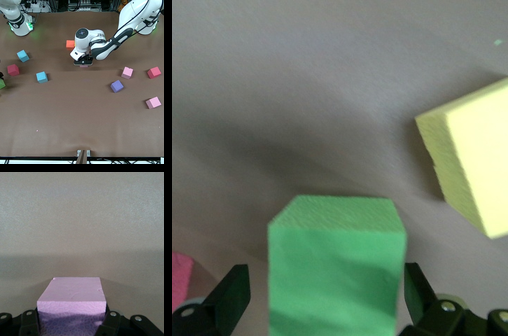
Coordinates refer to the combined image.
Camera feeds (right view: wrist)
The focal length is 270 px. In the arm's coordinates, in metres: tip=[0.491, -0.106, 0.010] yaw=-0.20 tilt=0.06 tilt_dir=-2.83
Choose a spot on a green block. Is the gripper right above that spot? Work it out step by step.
Green block: pixel (336, 273)
Going straight down, the gripper lands at: (327, 267)
Error right in the picture ≈ 0.011 m
Error up in the picture ≈ 0.024 m, after correcting for the viewing angle (in raw pixels, the point is below the landing spot)
Picture right, in the arm's axes = (cos(yaw), sin(yaw)) = (cos(-0.20), sin(-0.20)) = (0.980, -0.199)
Picture up, in the arm's axes = (-sin(yaw), cos(yaw)) = (0.199, 0.980)
Move = error right · picture right + error up · picture up = 0.011 · (0.980, -0.199) + 0.024 · (0.199, 0.980) = (0.016, 0.021) m
New position = tip + move = (0.491, -0.106) + (0.016, 0.021) = (0.507, -0.085) m
Distance to move = √(0.016² + 0.021²) = 0.026 m
Lined up (within 0.02 m)? 0.026 ≥ 0.02, so no
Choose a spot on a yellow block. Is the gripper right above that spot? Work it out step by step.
Yellow block: pixel (501, 157)
Going straight down, the gripper lands at: (327, 267)
Error right in the picture ≈ 0.076 m
Error up in the picture ≈ 0.070 m
Picture right, in the arm's axes = (cos(yaw), sin(yaw)) = (cos(-0.20), sin(-0.20)) = (0.980, -0.199)
Picture up, in the arm's axes = (-sin(yaw), cos(yaw)) = (0.199, 0.980)
Move = error right · picture right + error up · picture up = 0.076 · (0.980, -0.199) + 0.070 · (0.199, 0.980) = (0.088, 0.053) m
New position = tip + move = (0.491, -0.106) + (0.088, 0.053) = (0.579, -0.053) m
Distance to move = √(0.088² + 0.053²) = 0.103 m
Lined up (within 0.02 m)? 0.103 ≥ 0.02, so no
